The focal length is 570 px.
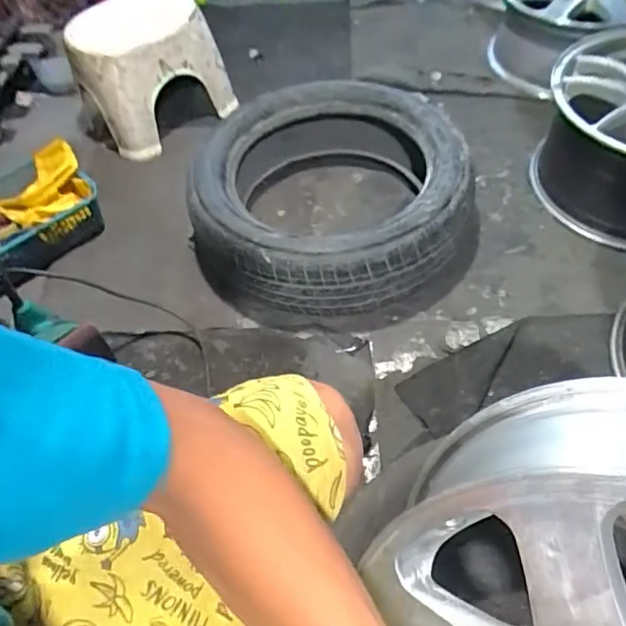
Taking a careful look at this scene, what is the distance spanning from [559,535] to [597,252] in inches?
32.83

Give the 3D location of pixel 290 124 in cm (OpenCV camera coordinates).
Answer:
(-4.5, -39.8, 124.6)

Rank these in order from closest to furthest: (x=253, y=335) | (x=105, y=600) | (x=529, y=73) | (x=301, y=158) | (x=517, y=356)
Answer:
(x=105, y=600) < (x=517, y=356) < (x=253, y=335) < (x=301, y=158) < (x=529, y=73)

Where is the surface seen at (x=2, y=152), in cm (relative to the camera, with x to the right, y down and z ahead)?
(-75.7, -38.9, 148.4)

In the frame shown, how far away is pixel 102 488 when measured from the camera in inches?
10.11

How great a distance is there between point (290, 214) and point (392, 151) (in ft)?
0.84

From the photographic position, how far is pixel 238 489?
0.28 m

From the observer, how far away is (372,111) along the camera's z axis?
3.890 ft

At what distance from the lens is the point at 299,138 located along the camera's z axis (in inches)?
49.76

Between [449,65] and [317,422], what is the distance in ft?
4.31

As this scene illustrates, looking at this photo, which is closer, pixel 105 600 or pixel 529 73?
pixel 105 600

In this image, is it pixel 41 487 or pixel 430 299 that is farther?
pixel 430 299

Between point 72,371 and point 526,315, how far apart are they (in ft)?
2.82

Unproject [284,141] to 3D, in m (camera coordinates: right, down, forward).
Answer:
(-0.057, -0.366, 1.259)

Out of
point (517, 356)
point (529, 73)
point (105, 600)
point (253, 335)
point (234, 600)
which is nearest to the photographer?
point (234, 600)

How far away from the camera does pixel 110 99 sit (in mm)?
1306

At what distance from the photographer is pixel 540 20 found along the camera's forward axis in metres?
1.33

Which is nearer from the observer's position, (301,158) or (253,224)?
(253,224)

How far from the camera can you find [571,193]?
1057 millimetres

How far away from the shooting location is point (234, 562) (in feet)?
0.91

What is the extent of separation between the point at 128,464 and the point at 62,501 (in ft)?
0.10

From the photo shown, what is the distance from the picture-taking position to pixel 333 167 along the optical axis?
1287 mm

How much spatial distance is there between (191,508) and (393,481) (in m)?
0.39
